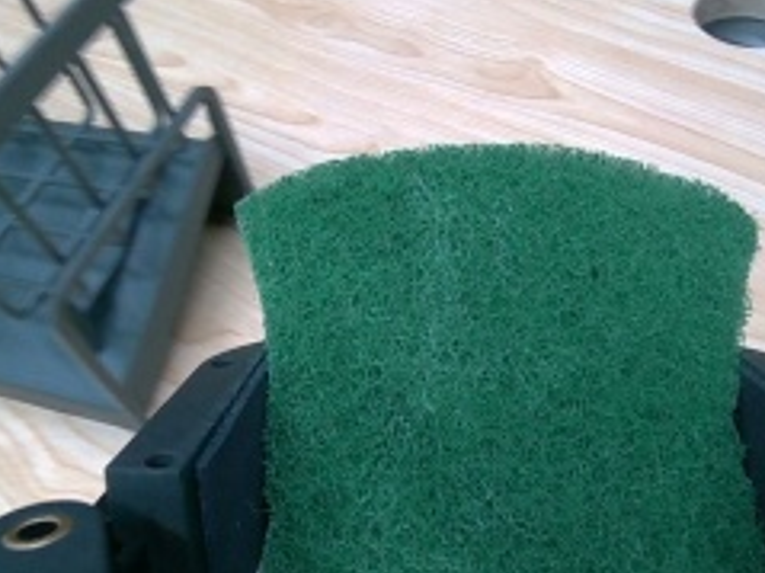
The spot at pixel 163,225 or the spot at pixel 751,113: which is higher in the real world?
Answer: spot at pixel 163,225
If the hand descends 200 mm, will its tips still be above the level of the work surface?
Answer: No
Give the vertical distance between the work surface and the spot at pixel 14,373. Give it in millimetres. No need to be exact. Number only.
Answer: 17
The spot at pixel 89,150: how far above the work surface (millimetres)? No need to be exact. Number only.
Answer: 40
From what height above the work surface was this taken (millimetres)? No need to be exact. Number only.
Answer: 190
